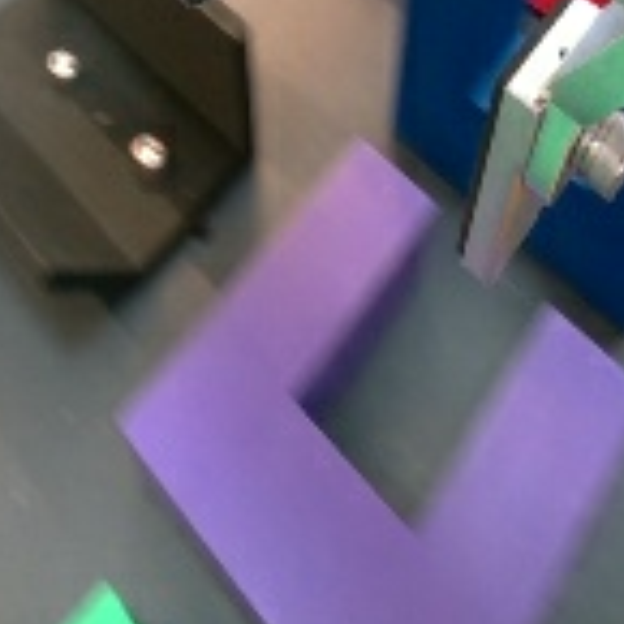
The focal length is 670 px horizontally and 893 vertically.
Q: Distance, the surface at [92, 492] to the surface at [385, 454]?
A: Roughly 3.4 inches
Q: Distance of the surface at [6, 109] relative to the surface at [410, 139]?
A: Roughly 6.0 inches
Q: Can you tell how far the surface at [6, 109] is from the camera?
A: Roughly 9.8 inches
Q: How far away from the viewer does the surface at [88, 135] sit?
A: Roughly 9.6 inches
